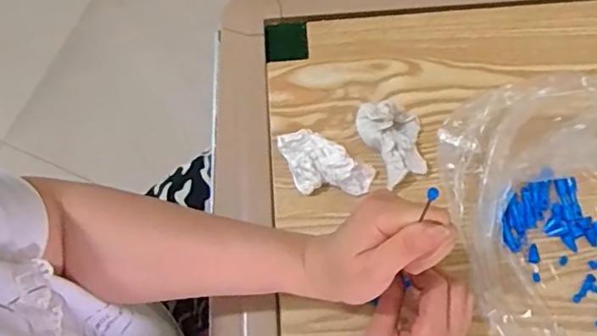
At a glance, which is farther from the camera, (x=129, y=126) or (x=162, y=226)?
(x=129, y=126)

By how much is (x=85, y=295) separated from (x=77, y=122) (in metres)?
0.989

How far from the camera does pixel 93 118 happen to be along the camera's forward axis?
1315mm

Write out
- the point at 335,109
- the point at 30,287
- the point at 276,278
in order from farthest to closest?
the point at 335,109
the point at 276,278
the point at 30,287

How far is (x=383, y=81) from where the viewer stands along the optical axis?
56.1cm

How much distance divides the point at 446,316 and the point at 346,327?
0.348 ft

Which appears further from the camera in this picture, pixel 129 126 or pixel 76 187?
pixel 129 126

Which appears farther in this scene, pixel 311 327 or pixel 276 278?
pixel 311 327

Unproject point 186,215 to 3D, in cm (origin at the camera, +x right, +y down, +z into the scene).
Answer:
(-8.4, 3.6, 43.2)

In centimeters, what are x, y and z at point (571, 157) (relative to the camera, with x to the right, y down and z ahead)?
(24.1, -0.9, 51.3)

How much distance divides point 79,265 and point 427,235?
24.1 cm

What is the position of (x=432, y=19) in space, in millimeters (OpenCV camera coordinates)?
(134, -148, 582)

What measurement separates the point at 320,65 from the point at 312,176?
122mm

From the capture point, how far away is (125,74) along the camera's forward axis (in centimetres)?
137.4

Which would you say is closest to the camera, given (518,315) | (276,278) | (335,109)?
(276,278)

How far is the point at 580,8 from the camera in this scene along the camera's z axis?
585 millimetres

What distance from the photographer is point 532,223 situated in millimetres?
509

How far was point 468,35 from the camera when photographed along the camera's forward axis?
0.573m

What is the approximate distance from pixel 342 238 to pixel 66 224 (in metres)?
0.199

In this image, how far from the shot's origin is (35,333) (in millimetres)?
340

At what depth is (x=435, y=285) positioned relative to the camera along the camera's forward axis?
412 mm

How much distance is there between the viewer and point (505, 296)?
487 millimetres

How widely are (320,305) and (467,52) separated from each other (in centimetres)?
28.1
